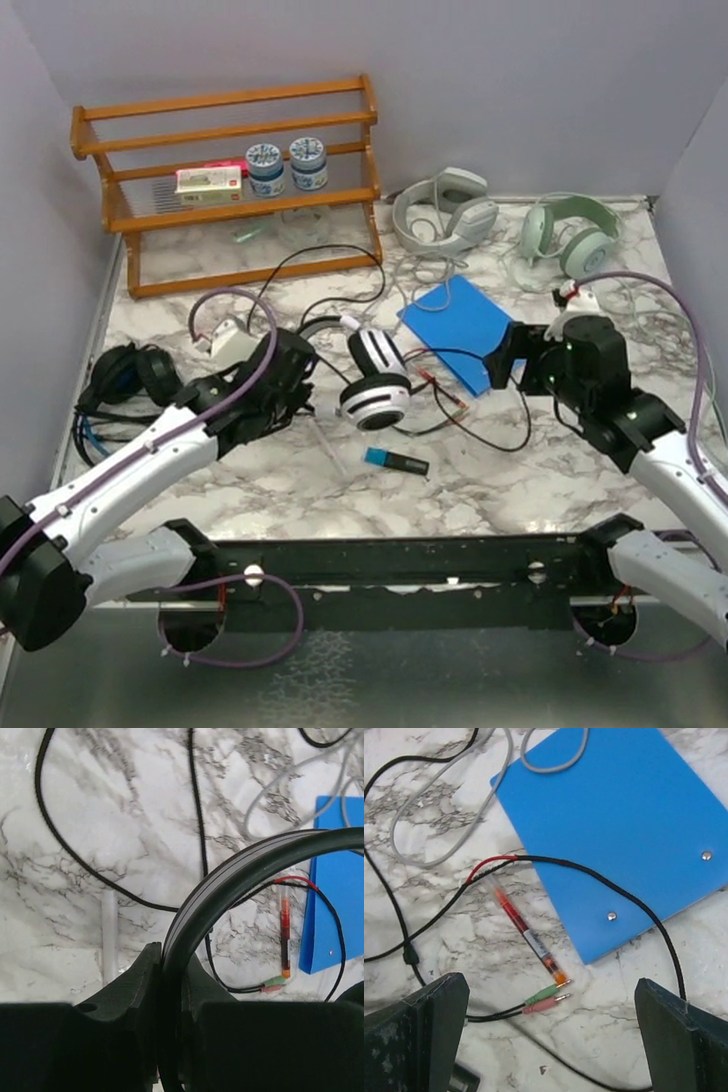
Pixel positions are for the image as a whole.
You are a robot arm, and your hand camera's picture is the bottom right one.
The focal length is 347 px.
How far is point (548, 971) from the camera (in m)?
0.315
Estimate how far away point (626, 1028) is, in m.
0.294
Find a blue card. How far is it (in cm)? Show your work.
Location: (627, 826)
Edge pixels: (533, 862), (692, 770)
Span in pixels = sqrt((692 - 533)^2 + (862 - 770)^2) = 184 px
Actual span ≈ 15.9 cm
Distance = focal length * actual span / span in pixels = 347 * 15.9 / 184 = 30.0 cm
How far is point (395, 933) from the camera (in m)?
0.382
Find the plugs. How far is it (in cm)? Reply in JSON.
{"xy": [543, 1001], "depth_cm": 31.2}
